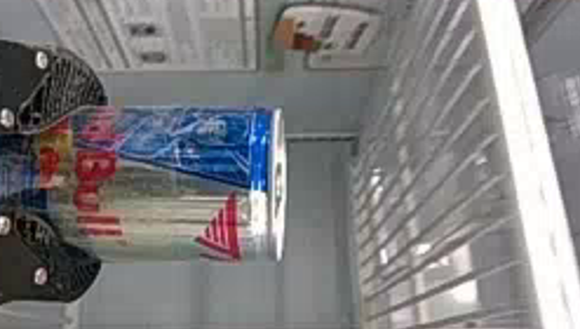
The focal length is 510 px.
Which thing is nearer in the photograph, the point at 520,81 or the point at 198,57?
the point at 520,81

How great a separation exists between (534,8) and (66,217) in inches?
12.62

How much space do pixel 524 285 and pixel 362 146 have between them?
323 mm

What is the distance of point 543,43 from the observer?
1.274 feet

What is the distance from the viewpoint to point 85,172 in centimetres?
16.4

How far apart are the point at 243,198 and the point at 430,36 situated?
176 mm

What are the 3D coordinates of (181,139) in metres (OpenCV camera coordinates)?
(-0.036, -0.008, 0.168)

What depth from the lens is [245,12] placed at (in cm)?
34.0

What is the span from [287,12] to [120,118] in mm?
188

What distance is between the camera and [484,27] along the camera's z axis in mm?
202

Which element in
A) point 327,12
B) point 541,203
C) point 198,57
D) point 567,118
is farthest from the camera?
point 198,57

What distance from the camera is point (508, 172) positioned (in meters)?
0.18

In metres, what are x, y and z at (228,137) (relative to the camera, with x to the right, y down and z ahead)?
(-0.020, -0.009, 0.169)

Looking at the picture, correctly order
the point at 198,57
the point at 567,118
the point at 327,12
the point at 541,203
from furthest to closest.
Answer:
the point at 198,57, the point at 327,12, the point at 567,118, the point at 541,203

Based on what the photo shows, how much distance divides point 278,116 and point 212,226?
0.04 meters

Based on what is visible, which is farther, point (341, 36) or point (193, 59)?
point (193, 59)

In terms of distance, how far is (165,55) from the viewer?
0.38 metres

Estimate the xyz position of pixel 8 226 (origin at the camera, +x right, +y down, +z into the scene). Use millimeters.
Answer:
(-77, 17, 135)

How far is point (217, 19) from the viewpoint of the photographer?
0.35 metres

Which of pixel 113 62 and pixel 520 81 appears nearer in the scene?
pixel 520 81

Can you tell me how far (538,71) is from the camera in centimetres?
42.4

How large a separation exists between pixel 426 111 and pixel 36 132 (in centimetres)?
22.0

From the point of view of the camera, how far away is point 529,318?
171 millimetres
